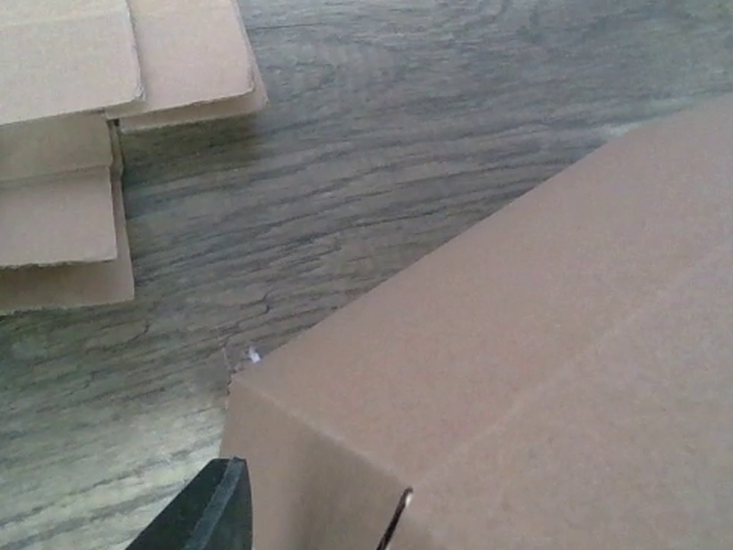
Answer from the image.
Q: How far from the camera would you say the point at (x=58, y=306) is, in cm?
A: Approximately 18 cm
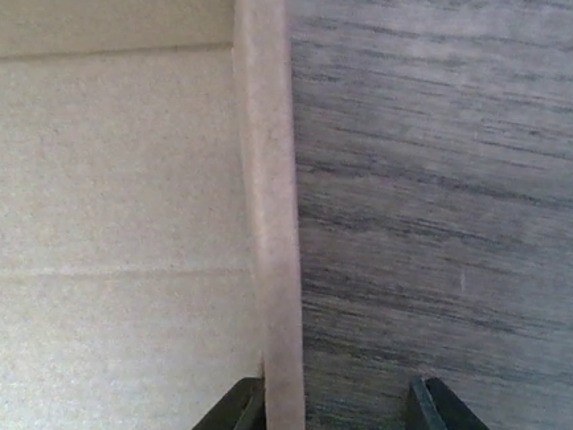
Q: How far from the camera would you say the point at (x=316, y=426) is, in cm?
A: Approximately 10 cm
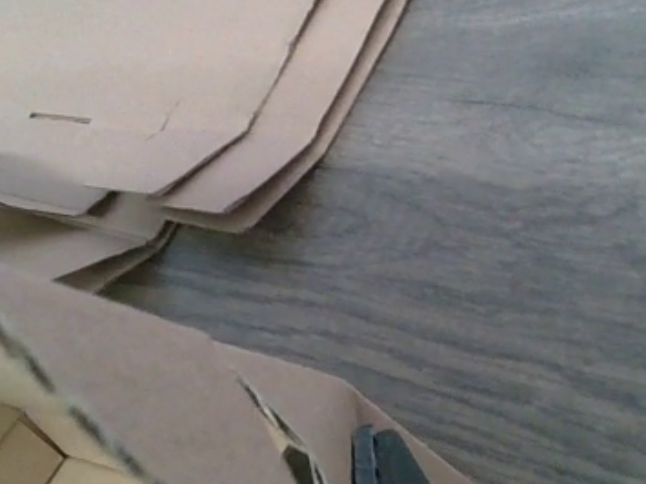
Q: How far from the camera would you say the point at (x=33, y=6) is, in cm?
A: Approximately 53 cm
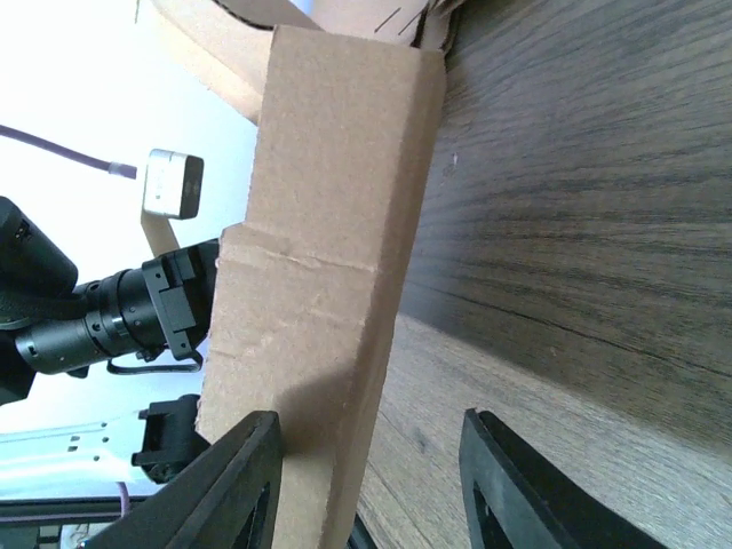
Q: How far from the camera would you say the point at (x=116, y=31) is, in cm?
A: Approximately 69 cm
